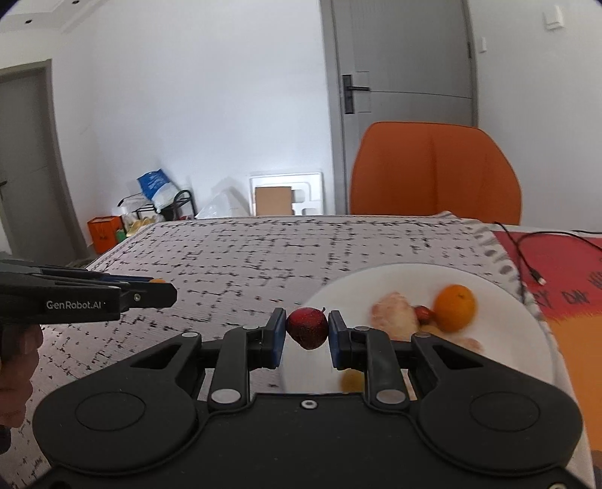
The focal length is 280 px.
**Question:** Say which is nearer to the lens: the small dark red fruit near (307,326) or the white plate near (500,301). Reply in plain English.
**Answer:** The small dark red fruit is closer to the camera.

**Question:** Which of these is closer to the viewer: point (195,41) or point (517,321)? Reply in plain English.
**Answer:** It looks like point (517,321) is nearer.

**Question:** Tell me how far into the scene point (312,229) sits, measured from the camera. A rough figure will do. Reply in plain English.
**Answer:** Roughly 18 inches.

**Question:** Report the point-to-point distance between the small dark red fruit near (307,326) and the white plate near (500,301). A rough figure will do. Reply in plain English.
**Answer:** Close to 7 inches.

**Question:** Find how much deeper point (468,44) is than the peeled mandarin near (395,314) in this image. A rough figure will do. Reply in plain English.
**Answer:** 35 inches farther.

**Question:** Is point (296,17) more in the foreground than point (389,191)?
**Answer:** no

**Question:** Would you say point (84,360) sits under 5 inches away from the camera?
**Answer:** no

